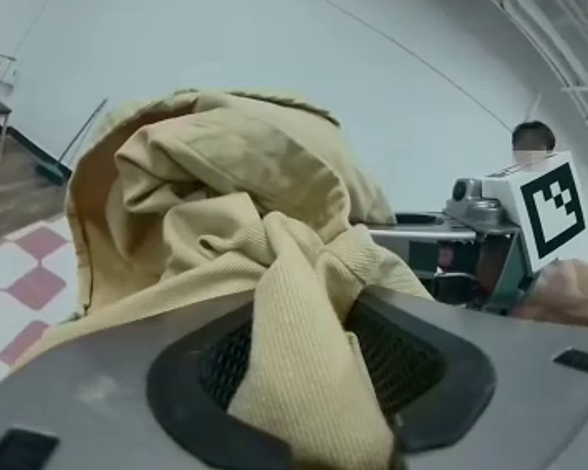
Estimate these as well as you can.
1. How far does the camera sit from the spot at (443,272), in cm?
17.1 cm
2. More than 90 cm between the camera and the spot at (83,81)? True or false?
true
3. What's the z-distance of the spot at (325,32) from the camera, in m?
1.365 m
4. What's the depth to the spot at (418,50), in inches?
56.7 in
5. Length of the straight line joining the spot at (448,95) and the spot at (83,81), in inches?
114.1 in
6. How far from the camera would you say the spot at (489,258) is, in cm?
15.2 cm
